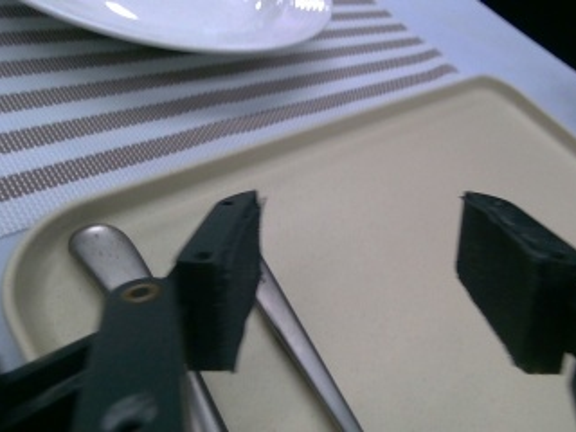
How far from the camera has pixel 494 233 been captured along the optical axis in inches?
3.34

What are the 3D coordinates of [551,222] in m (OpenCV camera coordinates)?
(0.172, 0.004, 0.241)

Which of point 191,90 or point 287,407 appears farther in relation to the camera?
point 191,90

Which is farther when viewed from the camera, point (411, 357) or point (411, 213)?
point (411, 213)

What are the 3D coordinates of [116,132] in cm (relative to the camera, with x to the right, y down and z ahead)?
(-7.8, -3.8, 18.5)

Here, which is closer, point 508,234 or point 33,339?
point 508,234

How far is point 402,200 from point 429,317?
6.8 centimetres

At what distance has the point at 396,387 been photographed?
146mm

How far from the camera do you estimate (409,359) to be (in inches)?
6.07

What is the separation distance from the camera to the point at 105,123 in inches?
7.34

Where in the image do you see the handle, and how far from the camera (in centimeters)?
(299,346), 14.4 centimeters

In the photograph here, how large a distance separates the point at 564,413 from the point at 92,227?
0.21m

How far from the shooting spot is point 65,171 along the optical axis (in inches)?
6.47

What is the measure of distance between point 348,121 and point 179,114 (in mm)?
94

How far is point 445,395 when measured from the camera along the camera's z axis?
14.9 centimetres

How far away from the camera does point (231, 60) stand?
0.25m

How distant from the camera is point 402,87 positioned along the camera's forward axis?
294 mm

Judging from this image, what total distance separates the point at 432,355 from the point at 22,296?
148mm
